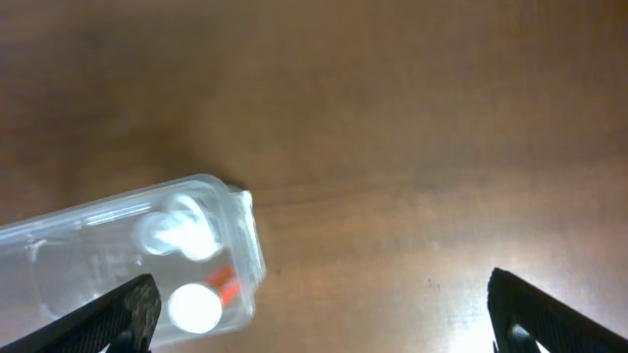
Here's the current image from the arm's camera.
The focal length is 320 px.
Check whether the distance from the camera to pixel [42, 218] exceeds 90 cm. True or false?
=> false
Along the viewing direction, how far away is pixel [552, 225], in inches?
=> Roughly 13 in from the viewpoint.
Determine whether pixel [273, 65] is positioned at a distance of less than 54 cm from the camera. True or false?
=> true
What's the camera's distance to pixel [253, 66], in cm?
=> Somewhere near 37 cm.
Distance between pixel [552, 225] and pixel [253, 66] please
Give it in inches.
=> My estimate is 14 in.
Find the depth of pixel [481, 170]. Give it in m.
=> Estimated at 0.34 m.
